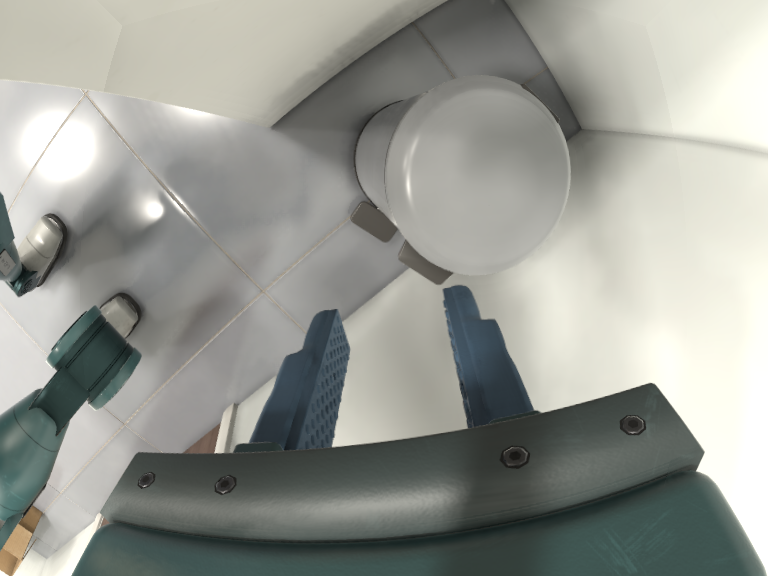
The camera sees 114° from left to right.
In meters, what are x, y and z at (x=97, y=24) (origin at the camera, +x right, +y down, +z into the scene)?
(-0.082, -0.075, 0.071)

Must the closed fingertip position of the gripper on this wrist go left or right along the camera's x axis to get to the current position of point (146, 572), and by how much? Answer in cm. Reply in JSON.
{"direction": "left", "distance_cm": 4.2}

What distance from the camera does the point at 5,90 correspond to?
0.50 meters

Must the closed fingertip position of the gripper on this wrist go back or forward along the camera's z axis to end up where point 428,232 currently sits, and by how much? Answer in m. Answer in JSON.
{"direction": "forward", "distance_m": 0.282}

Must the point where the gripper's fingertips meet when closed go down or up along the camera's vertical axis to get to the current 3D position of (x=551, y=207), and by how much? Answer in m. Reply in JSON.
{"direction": "up", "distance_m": 0.114}

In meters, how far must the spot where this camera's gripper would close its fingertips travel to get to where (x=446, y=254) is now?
0.31

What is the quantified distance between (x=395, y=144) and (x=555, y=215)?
223 mm

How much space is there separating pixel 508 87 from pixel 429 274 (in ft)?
0.81

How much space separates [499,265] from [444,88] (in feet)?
0.74

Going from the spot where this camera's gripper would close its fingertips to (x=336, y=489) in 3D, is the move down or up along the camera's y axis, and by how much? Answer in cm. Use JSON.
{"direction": "down", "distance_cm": 2.0}

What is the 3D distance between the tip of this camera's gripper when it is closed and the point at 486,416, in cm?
7.5

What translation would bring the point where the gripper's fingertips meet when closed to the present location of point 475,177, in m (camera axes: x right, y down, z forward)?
(0.096, -0.134, 0.253)

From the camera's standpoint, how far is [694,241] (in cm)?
37.6

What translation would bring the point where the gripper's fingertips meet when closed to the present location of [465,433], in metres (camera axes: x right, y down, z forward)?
(0.010, 0.012, -0.091)

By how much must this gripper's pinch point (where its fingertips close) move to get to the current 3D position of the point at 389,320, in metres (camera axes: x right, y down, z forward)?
(0.006, 0.050, 0.589)

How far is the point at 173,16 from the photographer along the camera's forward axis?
0.10 metres

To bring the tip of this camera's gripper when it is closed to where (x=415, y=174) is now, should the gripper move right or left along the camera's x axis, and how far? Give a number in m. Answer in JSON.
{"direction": "right", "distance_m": 0.030}

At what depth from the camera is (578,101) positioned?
732 mm

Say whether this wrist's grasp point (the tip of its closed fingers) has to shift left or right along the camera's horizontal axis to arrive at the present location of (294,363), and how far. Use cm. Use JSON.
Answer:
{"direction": "left", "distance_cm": 3.2}

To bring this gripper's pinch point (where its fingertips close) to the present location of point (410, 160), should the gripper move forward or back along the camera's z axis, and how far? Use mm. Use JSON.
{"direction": "forward", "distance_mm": 249}
